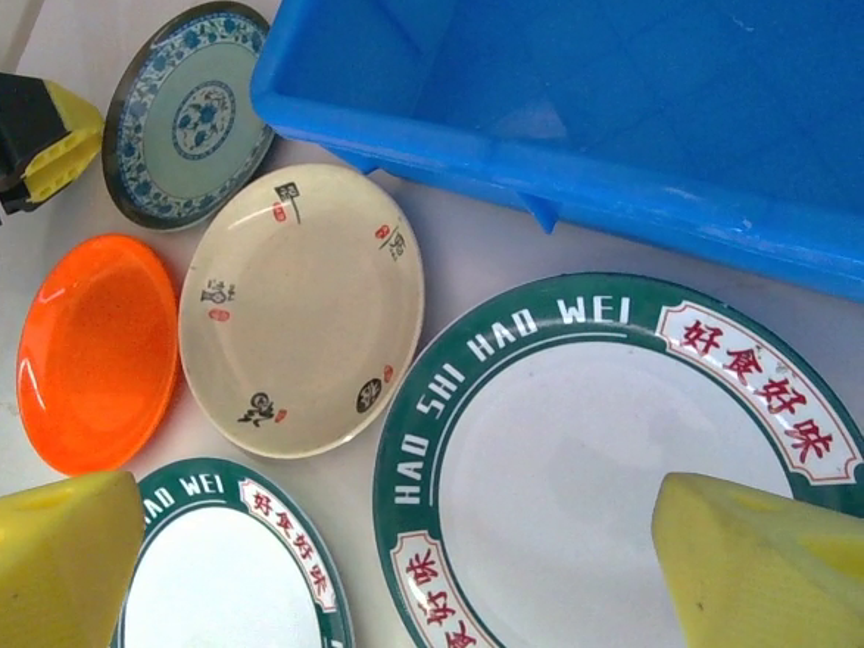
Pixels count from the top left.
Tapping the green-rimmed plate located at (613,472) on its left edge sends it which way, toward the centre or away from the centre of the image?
away from the centre

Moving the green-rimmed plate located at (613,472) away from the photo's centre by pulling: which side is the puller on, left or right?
right

